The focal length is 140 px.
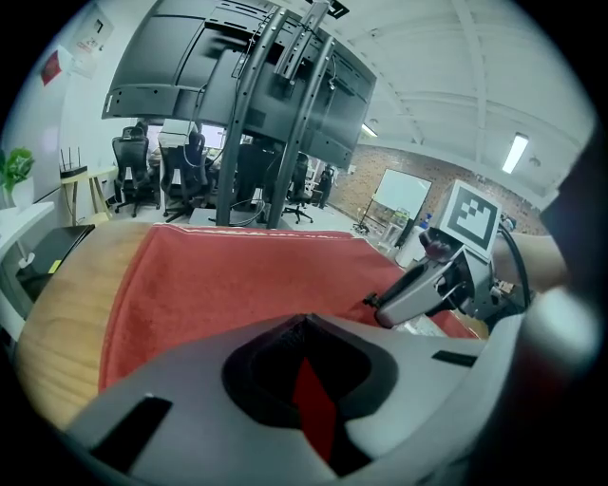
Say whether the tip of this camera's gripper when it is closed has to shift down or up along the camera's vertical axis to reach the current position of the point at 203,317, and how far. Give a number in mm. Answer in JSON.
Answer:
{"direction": "down", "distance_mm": 38}

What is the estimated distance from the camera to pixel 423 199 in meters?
2.545

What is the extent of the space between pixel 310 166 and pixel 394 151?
8.831 feet

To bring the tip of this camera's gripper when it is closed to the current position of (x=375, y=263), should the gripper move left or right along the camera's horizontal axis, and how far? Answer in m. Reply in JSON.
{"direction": "right", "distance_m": 0.208}

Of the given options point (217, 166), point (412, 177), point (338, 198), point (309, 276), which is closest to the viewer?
point (309, 276)

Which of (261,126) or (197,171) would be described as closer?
(261,126)

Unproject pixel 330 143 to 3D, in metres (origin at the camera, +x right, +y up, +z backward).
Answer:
(0.136, 0.494, -0.648)

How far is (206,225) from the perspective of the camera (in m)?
0.525

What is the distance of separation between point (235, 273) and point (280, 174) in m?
0.441

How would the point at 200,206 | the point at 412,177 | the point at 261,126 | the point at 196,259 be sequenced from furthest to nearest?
the point at 412,177 → the point at 200,206 → the point at 261,126 → the point at 196,259

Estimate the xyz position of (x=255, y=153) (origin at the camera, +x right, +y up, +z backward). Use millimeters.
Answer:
(-433, 779, -1135)

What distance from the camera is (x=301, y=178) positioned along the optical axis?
2.419 m

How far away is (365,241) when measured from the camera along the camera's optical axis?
0.544 metres

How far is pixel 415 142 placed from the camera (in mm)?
2971

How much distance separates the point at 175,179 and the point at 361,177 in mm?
4959

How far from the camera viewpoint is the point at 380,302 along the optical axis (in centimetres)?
18.6

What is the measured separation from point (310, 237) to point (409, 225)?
3.599 m

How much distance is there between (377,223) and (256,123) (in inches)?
155.89

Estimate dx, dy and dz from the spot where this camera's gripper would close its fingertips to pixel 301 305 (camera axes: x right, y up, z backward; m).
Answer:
(-0.011, -0.045, -0.094)

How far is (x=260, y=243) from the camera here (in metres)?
0.310

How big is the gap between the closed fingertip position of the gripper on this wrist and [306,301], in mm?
111

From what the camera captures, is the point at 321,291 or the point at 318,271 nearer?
the point at 321,291

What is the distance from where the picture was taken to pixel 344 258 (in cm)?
36.8

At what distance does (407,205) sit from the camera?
285.2cm

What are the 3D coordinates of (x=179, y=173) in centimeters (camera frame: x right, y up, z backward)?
(-130.9, 70.6, -114.8)

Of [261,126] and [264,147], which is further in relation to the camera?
[264,147]

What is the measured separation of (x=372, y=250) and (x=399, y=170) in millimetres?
4411
